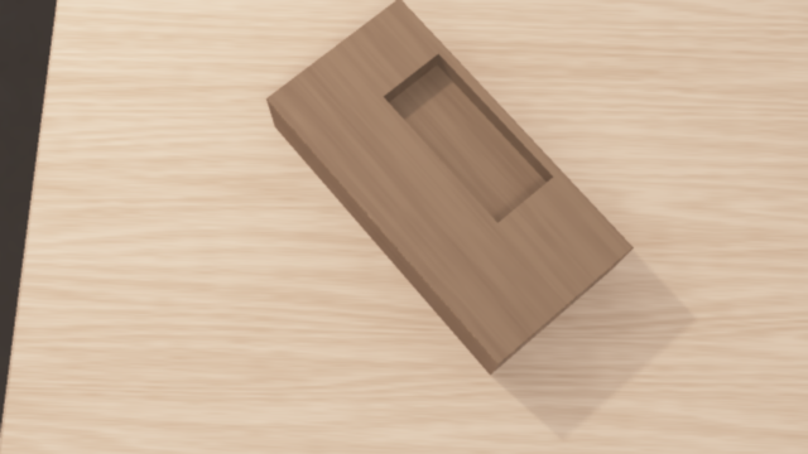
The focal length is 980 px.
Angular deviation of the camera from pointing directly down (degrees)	16°
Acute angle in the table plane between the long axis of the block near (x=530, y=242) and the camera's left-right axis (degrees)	50°
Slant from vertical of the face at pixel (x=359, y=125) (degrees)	90°
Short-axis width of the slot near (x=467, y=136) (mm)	36 mm
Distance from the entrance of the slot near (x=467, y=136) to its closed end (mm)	13 mm
